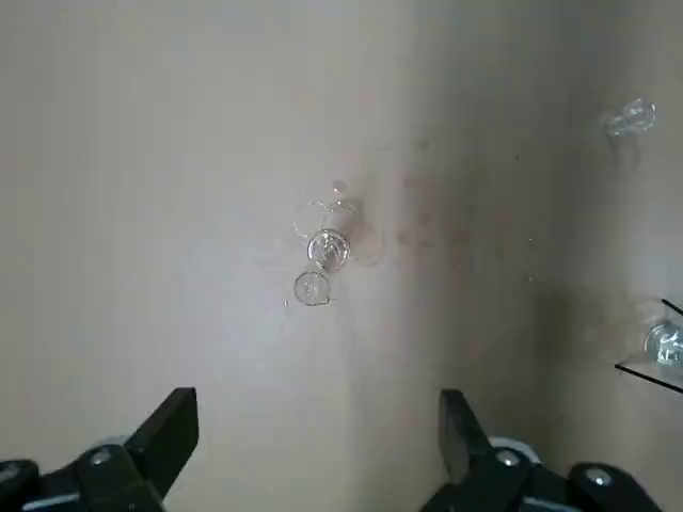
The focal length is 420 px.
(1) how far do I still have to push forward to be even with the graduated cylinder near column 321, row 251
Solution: 0.437 m.
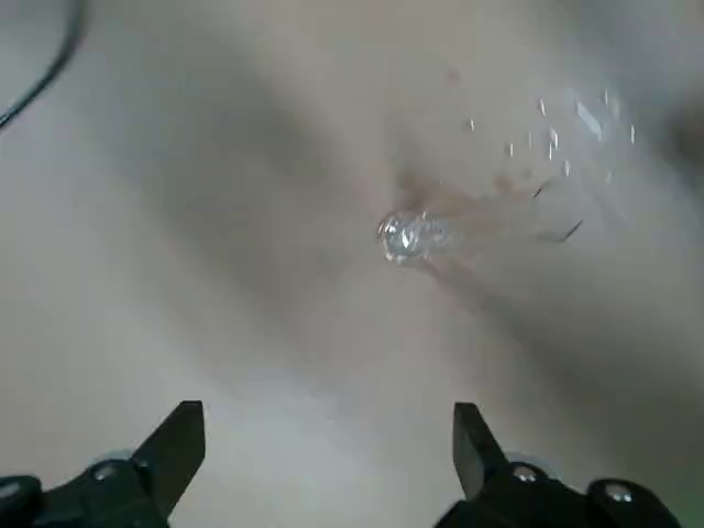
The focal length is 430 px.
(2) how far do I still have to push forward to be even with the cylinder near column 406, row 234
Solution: 0.306 m.
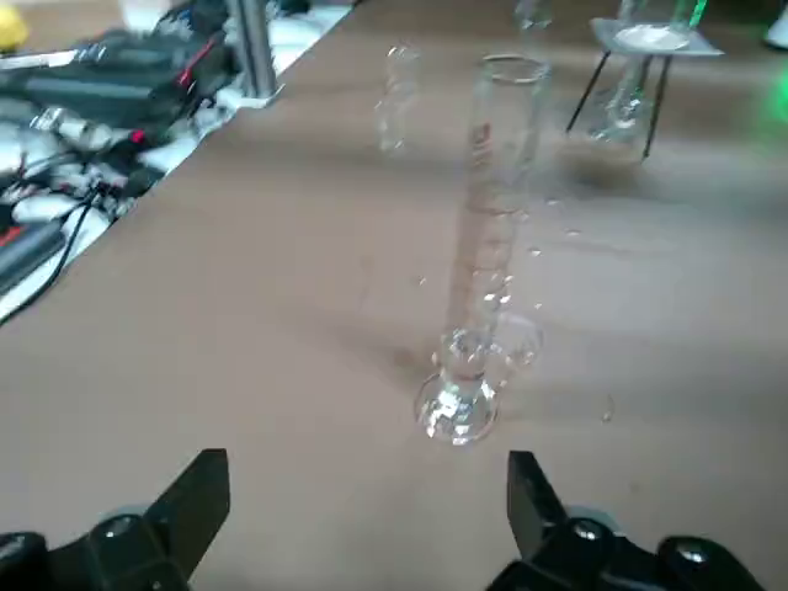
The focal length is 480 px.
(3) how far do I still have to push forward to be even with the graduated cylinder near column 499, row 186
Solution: 0.079 m.
